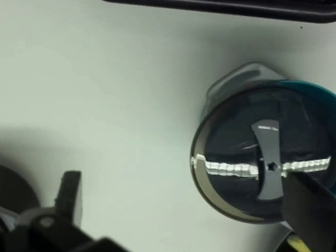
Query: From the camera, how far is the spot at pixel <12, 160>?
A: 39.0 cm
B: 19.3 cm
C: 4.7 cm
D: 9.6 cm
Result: A
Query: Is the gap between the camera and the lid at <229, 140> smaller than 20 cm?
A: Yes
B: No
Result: B
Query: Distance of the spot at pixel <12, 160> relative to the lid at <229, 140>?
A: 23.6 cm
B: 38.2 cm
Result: A
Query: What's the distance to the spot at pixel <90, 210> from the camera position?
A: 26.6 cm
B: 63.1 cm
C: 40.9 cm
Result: C
